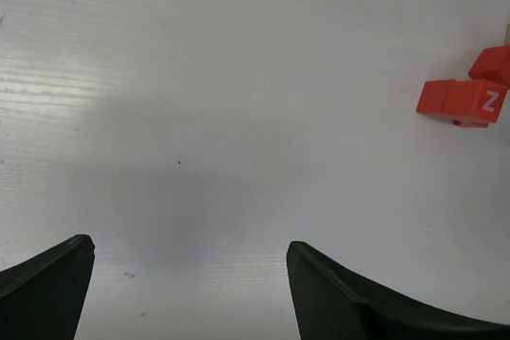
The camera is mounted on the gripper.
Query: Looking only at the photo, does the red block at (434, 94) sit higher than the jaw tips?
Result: Yes.
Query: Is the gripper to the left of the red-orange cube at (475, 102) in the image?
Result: yes
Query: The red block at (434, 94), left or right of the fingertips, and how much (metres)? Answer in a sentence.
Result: The off-center distance of the red block at (434, 94) from the gripper centerline is 0.215 metres to the right.
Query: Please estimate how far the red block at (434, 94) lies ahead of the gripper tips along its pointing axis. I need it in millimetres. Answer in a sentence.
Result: Along the gripper's pointing direction, the red block at (434, 94) lies ahead of the fingertips by 213 millimetres.
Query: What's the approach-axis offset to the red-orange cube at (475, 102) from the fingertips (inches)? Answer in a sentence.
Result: In the gripper's forward direction, the gap from the tips to the red-orange cube at (475, 102) measures 6.9 inches.
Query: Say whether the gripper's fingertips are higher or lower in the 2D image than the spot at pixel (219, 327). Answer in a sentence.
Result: In the 2D image, the gripper's fingertips appear higher than the spot at pixel (219, 327).
